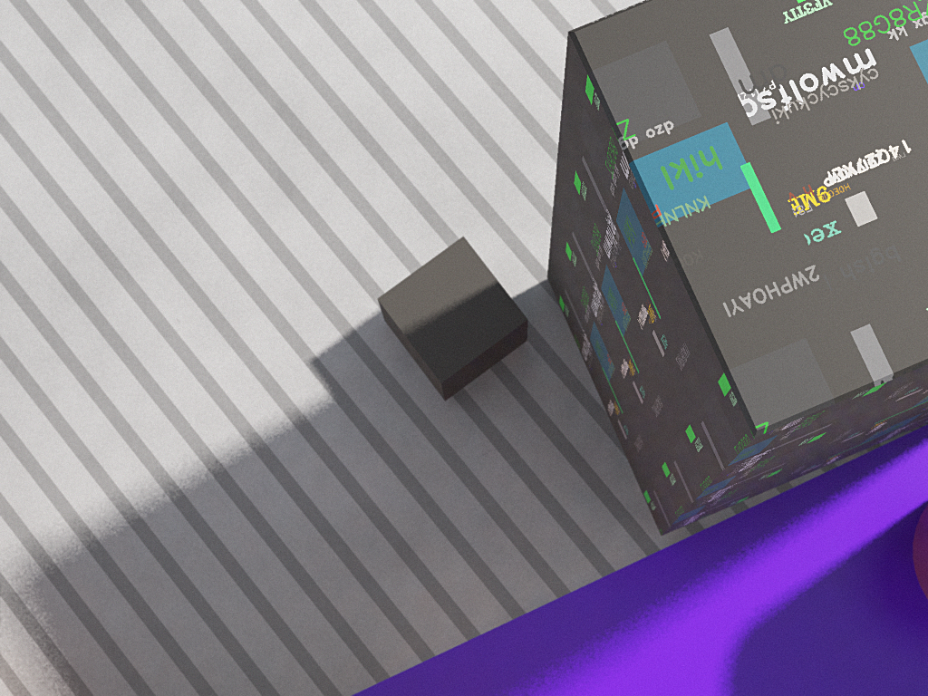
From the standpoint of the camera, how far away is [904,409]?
1.153 ft

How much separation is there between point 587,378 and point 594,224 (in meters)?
0.11

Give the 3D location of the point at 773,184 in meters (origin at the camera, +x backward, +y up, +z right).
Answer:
(-0.276, 0.026, 0.049)

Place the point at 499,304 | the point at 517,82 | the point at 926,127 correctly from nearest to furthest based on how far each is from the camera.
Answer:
the point at 926,127
the point at 499,304
the point at 517,82

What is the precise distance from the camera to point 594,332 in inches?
15.81

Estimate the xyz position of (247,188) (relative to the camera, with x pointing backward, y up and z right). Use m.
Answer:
(-0.458, 0.042, -0.057)

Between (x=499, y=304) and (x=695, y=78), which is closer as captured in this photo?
(x=695, y=78)

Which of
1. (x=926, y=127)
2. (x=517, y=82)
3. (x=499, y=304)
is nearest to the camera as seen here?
(x=926, y=127)

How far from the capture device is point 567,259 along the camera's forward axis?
15.61 inches

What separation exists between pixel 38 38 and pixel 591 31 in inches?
9.12

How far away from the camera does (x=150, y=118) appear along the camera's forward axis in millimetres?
463

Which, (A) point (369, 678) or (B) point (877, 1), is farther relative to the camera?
(A) point (369, 678)

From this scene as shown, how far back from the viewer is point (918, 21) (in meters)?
0.28

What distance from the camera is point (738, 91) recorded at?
0.28 meters

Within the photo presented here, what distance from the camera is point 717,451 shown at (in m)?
0.31

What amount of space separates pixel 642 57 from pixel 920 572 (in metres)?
0.20

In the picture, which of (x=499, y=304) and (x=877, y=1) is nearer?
(x=877, y=1)

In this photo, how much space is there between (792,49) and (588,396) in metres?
0.18

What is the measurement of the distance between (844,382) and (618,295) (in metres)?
0.08

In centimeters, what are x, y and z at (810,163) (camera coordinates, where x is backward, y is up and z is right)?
(-27.7, 2.9, 5.5)

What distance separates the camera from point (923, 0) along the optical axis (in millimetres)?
282

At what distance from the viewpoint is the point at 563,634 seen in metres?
0.43

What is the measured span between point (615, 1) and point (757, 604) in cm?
16.3
